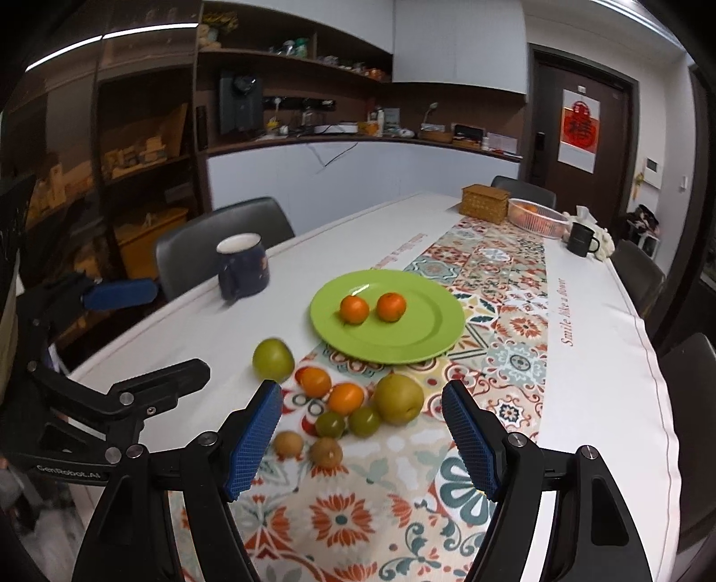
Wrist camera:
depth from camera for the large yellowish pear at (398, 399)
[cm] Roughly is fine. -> 24 centimetres or so.
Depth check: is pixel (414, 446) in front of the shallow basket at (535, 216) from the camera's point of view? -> Yes.
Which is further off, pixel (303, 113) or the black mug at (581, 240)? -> That would be pixel (303, 113).
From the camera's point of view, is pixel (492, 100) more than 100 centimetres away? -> Yes.
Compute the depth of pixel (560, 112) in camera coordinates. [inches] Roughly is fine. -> About 52 inches from the camera.
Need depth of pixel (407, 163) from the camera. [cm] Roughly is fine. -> Pixel (407, 163) sits about 191 centimetres away.
